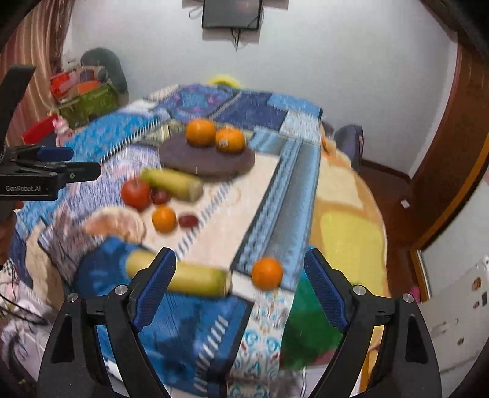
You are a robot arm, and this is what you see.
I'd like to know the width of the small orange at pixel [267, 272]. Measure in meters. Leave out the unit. 0.035
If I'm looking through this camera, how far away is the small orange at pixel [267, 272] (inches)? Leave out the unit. 7.7
